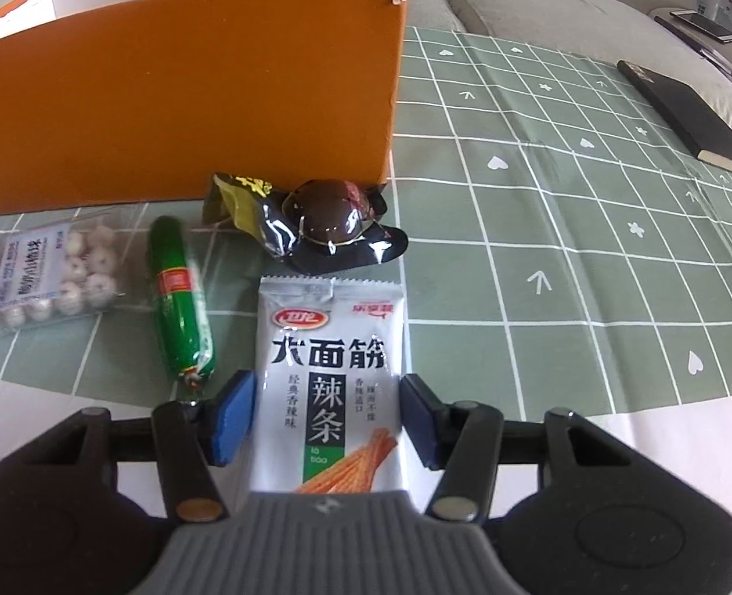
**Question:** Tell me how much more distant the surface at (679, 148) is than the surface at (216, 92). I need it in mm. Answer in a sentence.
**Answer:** The surface at (679, 148) is farther by 159 millimeters.

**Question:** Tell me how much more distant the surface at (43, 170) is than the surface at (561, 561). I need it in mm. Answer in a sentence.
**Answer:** The surface at (43, 170) is farther by 143 millimeters.

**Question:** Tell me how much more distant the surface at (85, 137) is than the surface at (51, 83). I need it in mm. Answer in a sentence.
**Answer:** The surface at (85, 137) is farther by 29 millimeters.

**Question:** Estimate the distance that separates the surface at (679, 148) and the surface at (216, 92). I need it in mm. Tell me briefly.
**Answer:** 419 millimeters

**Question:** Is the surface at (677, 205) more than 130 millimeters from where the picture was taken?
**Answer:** yes

